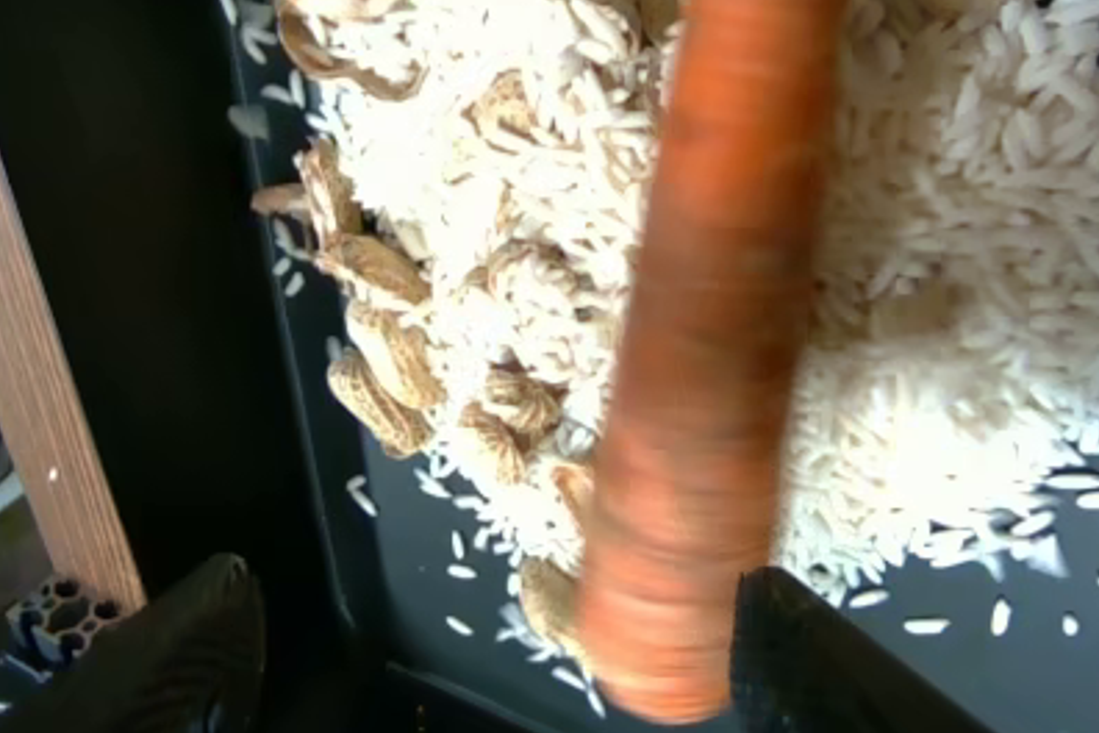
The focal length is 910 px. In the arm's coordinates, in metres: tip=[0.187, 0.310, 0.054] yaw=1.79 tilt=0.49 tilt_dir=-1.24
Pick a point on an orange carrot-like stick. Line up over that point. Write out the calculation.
Orange carrot-like stick: at (684, 509)
Spot straight below the gripper: (607, 439)
Error right in the image ~ 0.012 m
Error up in the image ~ -0.005 m
Image right, in the arm's axes = (cos(yaw), sin(yaw)) = (cos(1.79), sin(1.79)) = (-0.217, 0.976)
Image up, in the arm's axes = (-sin(yaw), cos(yaw)) = (-0.976, -0.217)
Move = error right * image right + error up * image up = 0.012 * (-0.217, 0.976) + (-0.005) * (-0.976, -0.217) = (0.002, 0.013) m
Target = tip + move = (0.187, 0.310) + (0.002, 0.013) = (0.189, 0.323) m
Distance to move = sqrt(0.002**2 + 0.013**2) = 0.013 m
Already lined up (within 0.02 m)? 0.013 < 0.02, so yes
